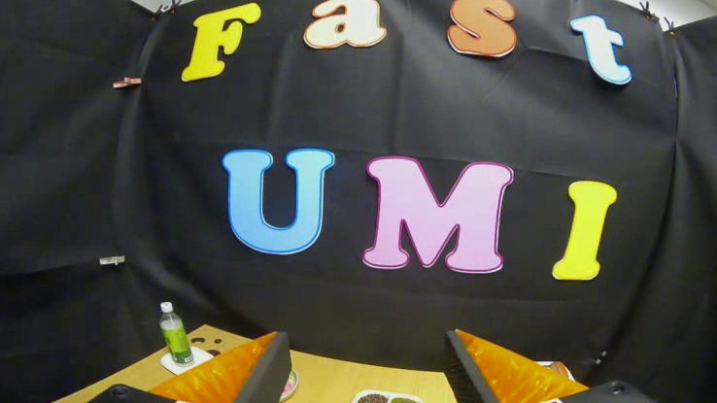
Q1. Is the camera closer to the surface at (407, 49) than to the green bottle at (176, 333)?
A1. no

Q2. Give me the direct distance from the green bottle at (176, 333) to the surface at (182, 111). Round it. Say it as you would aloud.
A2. eighty-one centimetres

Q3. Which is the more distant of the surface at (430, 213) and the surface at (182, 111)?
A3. the surface at (182, 111)

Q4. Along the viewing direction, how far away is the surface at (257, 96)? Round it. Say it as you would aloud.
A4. eighty-eight centimetres

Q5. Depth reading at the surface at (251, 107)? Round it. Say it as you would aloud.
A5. eighty-eight centimetres

